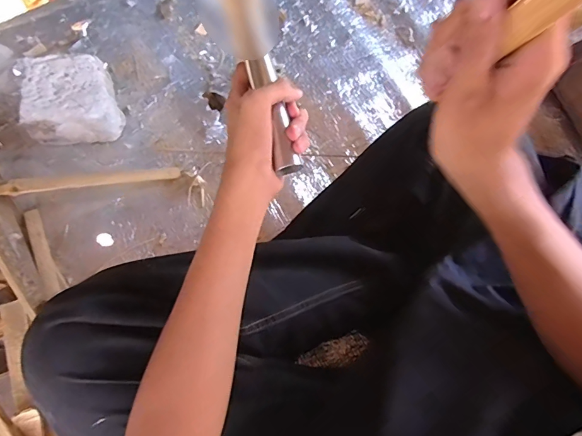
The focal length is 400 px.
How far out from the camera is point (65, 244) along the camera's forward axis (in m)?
0.579

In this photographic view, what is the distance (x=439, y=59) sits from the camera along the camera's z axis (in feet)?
0.929

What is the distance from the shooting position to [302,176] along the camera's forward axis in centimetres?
64.0

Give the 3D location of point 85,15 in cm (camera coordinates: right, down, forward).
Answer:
(-37.3, -36.8, 70.3)

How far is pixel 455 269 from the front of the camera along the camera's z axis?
435 mm

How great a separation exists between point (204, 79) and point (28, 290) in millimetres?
418

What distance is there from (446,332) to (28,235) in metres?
0.562

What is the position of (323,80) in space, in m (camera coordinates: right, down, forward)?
(0.054, -0.232, 0.676)

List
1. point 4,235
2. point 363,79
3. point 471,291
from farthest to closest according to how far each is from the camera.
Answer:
point 363,79 > point 4,235 > point 471,291

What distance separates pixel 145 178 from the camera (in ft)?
1.995

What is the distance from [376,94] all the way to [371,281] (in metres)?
0.353

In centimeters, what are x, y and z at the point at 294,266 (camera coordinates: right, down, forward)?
(0.4, 5.5, 46.2)

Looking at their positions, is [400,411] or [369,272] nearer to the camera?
[400,411]

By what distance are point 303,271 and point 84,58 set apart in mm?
457

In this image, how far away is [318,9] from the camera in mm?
725

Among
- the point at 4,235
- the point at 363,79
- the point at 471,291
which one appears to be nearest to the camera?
the point at 471,291

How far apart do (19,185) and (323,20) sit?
562 millimetres

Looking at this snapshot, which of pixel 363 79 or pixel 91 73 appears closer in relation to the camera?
pixel 91 73

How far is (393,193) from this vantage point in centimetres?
47.9

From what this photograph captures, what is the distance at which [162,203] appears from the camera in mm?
611

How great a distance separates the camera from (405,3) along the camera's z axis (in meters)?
0.734

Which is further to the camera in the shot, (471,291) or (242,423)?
(471,291)

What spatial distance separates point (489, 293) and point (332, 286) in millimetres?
158
